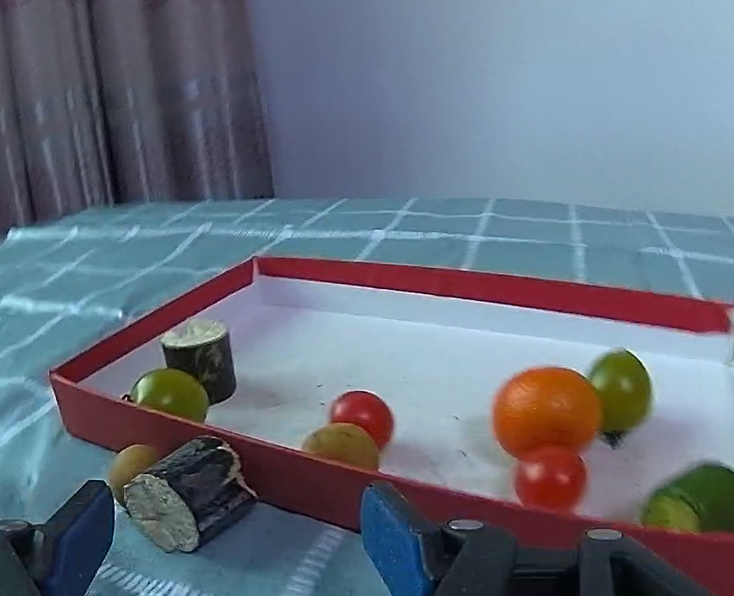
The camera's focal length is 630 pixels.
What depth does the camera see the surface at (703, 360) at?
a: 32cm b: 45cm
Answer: a
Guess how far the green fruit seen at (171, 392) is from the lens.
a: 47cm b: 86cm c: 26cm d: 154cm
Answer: c
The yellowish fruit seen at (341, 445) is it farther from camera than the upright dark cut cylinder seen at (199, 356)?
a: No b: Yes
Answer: a
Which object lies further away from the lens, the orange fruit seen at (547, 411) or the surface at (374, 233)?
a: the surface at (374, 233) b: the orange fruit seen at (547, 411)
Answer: a
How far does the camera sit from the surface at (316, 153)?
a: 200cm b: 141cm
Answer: b
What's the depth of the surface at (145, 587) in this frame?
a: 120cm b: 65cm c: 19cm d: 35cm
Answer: c
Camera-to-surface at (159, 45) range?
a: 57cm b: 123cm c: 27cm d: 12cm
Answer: b
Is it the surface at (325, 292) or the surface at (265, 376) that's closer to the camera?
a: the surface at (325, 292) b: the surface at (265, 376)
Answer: b
